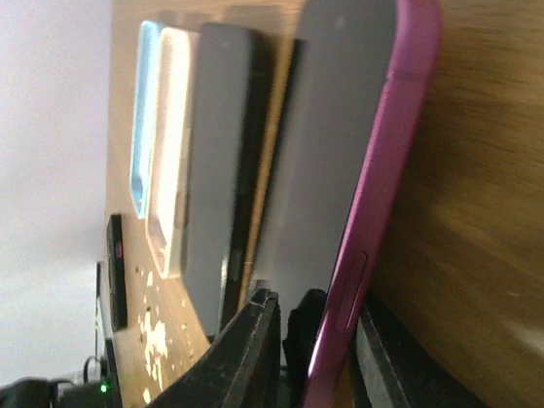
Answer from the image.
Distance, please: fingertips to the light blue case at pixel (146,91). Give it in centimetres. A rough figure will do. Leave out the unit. 29
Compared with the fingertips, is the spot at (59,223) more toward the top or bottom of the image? top
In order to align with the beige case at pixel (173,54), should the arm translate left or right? left
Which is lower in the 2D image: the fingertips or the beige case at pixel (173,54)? the fingertips
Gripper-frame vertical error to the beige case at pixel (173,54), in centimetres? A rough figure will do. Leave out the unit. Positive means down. -3
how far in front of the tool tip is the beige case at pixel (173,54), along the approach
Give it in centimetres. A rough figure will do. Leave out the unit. 19
